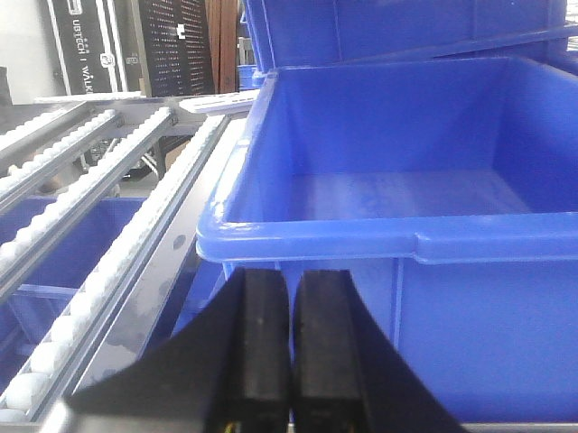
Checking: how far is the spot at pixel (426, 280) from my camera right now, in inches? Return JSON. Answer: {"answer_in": 10.3}
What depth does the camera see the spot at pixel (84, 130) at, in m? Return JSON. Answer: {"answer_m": 1.022}
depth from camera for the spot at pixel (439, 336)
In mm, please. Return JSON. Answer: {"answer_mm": 282}
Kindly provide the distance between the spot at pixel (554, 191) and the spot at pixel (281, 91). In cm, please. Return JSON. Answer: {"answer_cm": 35.6}
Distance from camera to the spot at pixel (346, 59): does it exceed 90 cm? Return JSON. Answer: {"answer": false}
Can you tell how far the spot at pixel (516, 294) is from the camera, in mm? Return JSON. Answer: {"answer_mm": 263}
